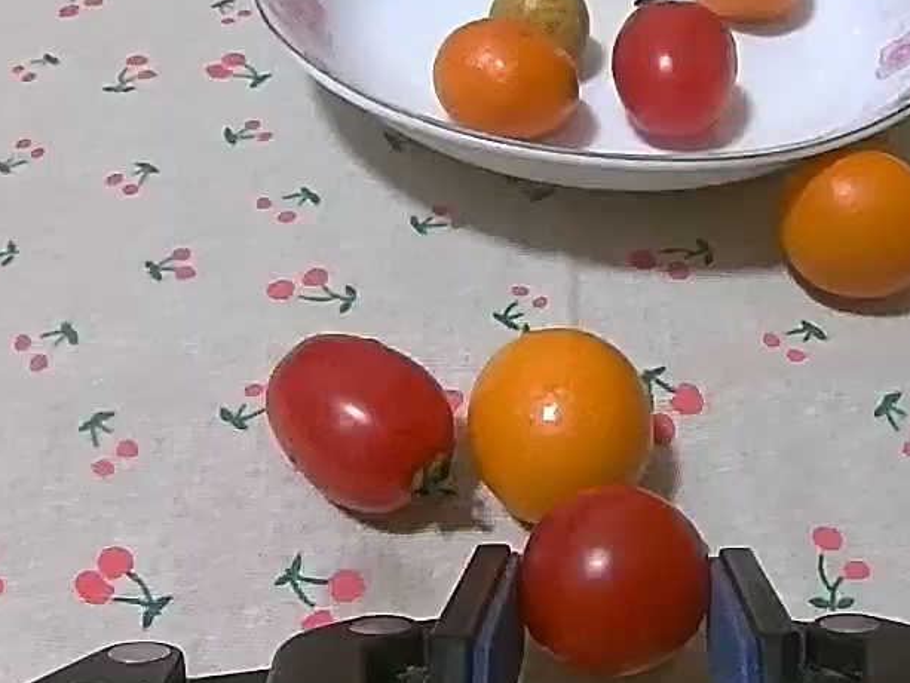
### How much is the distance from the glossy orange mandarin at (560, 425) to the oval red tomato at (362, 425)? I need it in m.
Around 0.033 m.

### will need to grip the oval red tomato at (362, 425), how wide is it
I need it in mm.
Around 35 mm.

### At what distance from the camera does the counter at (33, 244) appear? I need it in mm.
Around 228 mm.

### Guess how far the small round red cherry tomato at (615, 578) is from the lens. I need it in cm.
Around 14.8 cm.

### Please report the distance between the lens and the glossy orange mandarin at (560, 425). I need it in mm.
Around 183 mm.

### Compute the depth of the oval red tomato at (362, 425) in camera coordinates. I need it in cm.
Around 18.3 cm.

